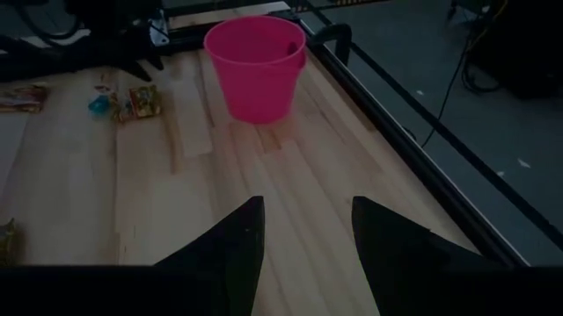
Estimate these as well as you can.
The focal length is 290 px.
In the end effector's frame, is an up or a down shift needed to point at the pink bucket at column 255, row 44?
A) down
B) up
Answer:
B) up
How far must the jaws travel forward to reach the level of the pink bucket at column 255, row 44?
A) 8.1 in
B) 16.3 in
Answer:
B) 16.3 in
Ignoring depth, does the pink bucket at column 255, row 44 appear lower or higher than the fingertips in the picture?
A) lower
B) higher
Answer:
B) higher
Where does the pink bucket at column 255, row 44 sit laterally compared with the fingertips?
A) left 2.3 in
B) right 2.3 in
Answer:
A) left 2.3 in
